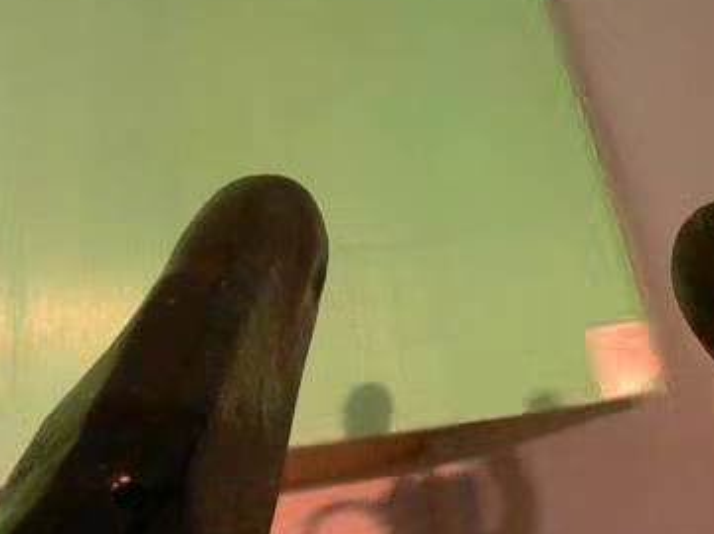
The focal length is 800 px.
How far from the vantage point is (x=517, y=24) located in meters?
0.341

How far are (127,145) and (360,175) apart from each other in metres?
0.084

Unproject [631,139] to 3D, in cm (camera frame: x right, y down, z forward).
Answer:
(12.7, -5.9, 35.5)

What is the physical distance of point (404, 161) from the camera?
30.8 cm

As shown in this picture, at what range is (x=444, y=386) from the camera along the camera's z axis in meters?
0.278

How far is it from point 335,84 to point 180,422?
266mm

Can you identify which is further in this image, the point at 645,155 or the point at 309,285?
the point at 645,155

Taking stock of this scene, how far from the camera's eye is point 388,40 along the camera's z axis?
1.078ft

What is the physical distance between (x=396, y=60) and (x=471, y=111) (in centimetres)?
3.8

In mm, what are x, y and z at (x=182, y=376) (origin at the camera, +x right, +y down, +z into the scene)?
(-14, 9, 67)

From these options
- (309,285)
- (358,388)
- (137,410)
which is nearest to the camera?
(137,410)

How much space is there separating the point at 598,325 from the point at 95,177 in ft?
0.622

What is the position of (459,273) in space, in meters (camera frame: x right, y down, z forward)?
(0.038, 0.002, 0.296)

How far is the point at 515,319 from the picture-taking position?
0.293 meters

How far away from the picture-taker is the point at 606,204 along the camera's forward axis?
0.314 m

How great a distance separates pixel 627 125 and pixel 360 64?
0.131 metres

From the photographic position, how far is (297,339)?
0.092 meters

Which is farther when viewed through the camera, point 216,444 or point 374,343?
point 374,343

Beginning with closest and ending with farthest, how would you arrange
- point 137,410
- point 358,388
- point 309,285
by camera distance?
1. point 137,410
2. point 309,285
3. point 358,388

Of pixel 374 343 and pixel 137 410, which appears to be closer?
pixel 137 410

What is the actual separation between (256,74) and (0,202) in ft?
0.330

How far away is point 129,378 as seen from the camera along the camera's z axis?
0.067 meters

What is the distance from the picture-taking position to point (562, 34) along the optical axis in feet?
1.288
